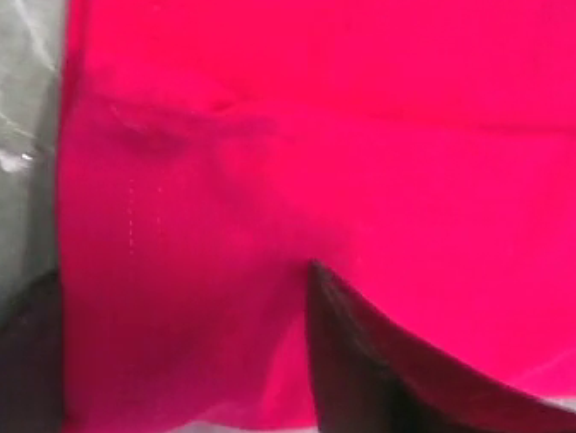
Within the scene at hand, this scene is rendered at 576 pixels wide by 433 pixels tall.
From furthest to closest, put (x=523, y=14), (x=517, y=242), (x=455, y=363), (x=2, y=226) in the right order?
(x=517, y=242), (x=523, y=14), (x=2, y=226), (x=455, y=363)

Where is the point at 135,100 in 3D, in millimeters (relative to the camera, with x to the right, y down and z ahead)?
(-31, -23, 132)

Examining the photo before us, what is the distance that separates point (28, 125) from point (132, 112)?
21 millimetres

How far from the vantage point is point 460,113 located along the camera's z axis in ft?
0.53

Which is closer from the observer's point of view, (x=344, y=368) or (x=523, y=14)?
(x=344, y=368)

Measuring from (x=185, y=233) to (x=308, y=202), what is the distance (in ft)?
0.10

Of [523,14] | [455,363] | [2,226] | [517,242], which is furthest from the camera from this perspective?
[517,242]

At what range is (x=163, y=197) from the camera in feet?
0.47

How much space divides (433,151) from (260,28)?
0.172 ft

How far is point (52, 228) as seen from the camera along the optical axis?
14.1 centimetres

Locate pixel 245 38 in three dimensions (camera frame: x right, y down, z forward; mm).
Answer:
(-9, -37, 137)

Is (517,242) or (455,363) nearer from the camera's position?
(455,363)

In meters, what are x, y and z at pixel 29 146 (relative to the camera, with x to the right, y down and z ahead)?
(-0.053, -0.014, 0.133)

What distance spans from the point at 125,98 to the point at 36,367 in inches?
2.14

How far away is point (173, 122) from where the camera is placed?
137mm

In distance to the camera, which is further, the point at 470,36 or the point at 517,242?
the point at 517,242

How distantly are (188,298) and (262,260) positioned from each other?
19 mm

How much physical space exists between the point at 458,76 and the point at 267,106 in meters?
0.05

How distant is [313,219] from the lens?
157 mm

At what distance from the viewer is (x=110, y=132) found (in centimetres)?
13.4

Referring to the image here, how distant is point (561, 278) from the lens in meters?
0.19

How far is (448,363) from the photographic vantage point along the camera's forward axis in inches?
3.72

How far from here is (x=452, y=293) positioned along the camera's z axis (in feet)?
0.58
